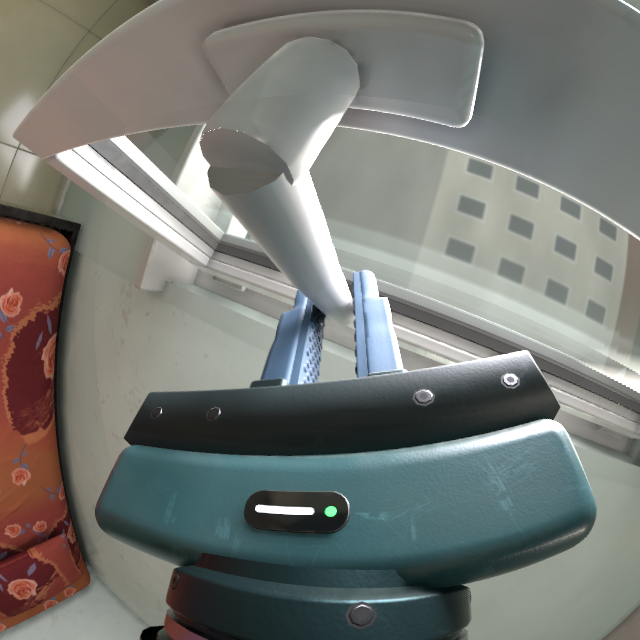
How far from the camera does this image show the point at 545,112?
0.039 meters

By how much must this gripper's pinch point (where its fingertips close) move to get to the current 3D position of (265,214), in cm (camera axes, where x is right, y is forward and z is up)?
(-2.0, -10.3, 0.4)

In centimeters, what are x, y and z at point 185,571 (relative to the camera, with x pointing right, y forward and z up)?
(-2.3, 3.1, -4.2)

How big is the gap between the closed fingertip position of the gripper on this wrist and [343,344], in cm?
36.2

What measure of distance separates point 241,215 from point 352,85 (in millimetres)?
36

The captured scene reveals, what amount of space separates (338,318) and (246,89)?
0.355 ft

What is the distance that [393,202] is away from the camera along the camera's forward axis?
2106 millimetres

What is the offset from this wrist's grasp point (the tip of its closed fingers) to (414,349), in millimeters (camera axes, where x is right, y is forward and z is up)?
(133, 265, -60)

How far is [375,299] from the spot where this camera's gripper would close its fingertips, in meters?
0.038

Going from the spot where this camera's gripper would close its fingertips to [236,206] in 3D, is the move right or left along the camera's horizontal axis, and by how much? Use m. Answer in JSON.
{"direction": "left", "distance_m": 0.025}

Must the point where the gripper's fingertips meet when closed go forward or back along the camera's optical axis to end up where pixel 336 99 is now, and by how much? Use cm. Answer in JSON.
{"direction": "back", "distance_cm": 10.9}

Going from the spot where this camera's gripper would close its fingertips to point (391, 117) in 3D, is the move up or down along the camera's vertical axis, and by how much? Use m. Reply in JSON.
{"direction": "up", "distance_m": 0.043}

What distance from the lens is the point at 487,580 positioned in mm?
319

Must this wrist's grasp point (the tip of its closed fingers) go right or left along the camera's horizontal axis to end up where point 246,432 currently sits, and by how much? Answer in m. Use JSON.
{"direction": "left", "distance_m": 0.027}

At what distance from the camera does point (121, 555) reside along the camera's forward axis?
0.674 metres

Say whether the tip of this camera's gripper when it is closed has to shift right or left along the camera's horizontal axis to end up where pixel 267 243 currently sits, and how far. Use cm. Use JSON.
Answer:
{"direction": "left", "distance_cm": 2.1}

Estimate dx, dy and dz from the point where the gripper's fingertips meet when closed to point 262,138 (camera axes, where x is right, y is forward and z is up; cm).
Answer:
(-1.9, -11.6, 1.2)

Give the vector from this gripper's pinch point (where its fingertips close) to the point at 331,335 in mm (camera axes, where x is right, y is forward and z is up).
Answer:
(11, 362, -43)

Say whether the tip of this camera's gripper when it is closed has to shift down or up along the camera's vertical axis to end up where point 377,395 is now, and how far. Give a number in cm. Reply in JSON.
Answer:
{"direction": "down", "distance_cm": 3.2}

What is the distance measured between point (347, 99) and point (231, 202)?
0.032 metres
